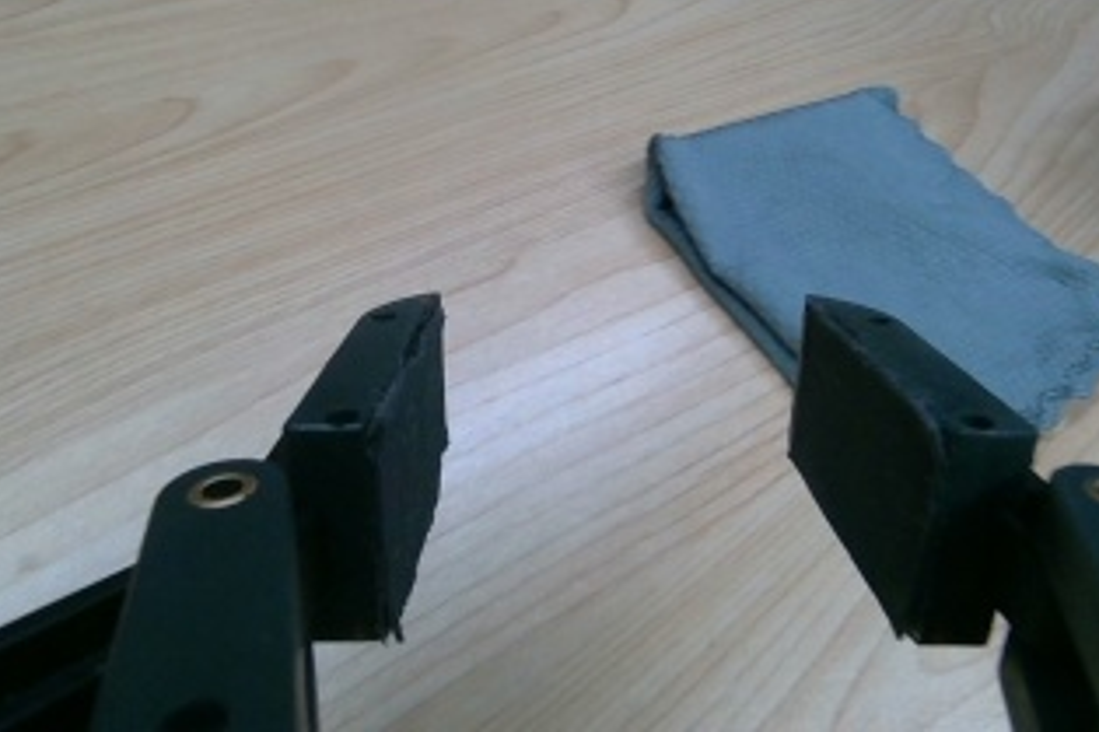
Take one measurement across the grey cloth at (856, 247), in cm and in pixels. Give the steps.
Physical span ≈ 12.5 cm
Opposite edges: (710, 131), (1060, 411)
Apparent span = √((1060 - 710)² + (411 - 131)²) = 448 px
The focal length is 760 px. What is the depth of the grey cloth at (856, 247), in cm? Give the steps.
Depth = focal length × physical span / apparent span = 760 × 12.5 / 448 = 21.2 cm
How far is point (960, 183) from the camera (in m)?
0.26
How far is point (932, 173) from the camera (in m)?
0.26
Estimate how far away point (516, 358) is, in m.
0.18
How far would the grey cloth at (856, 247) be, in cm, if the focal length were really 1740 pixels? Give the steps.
Depth = focal length × physical span / apparent span = 1740 × 12.5 / 448 = 48.5 cm
